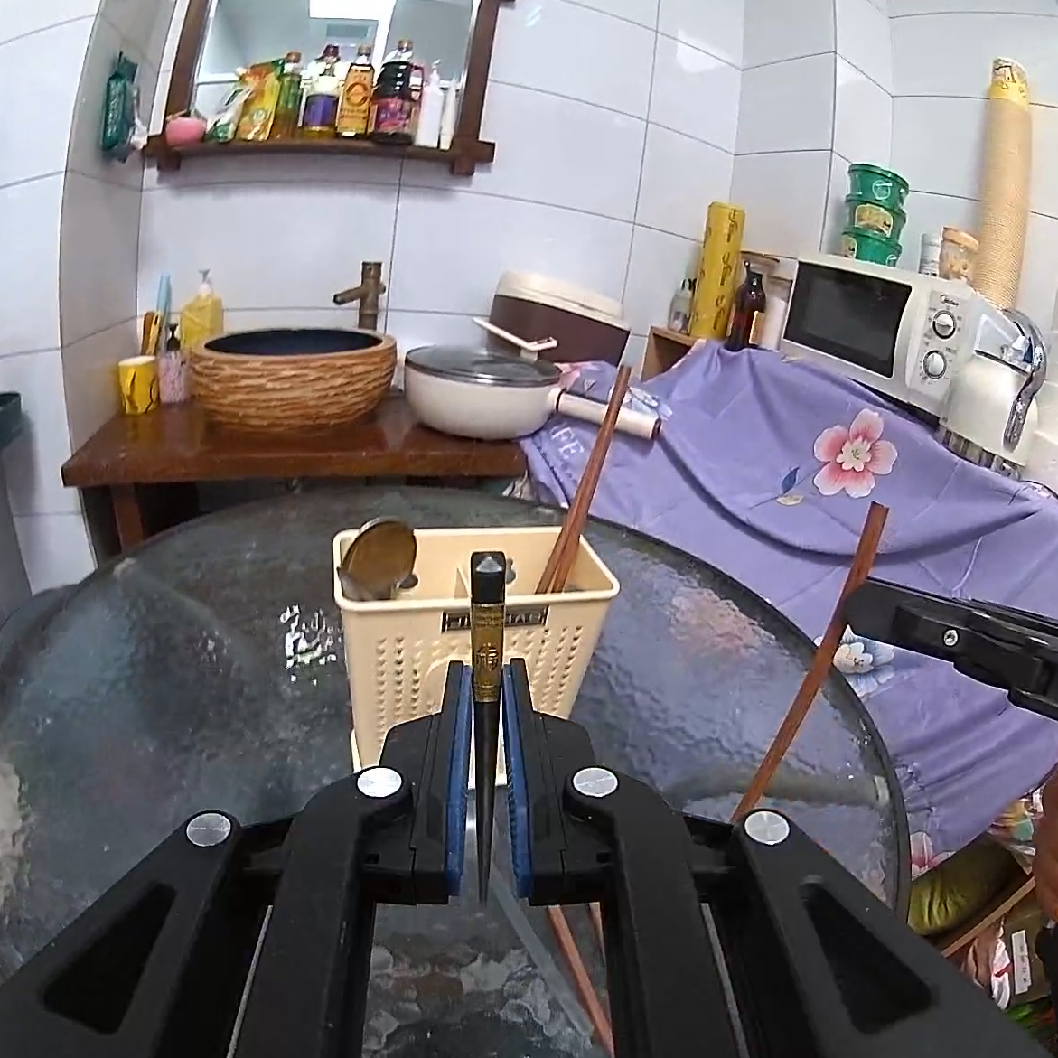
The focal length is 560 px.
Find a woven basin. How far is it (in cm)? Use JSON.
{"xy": [266, 379], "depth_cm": 77.9}
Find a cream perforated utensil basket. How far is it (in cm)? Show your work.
Pixel: (401, 644)
Opposite edges: (344, 649), (604, 614)
Span in pixels = √((604 - 344)² + (649 - 614)²) = 262 px
Physical span ≈ 13.3 cm
Depth = focal length × physical span / span in pixels = 560 × 13.3 / 262 = 28.4 cm
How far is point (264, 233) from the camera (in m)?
1.014
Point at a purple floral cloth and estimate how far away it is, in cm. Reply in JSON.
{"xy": [763, 469], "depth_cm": 90.7}
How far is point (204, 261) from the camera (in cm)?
99.9
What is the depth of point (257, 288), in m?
1.067
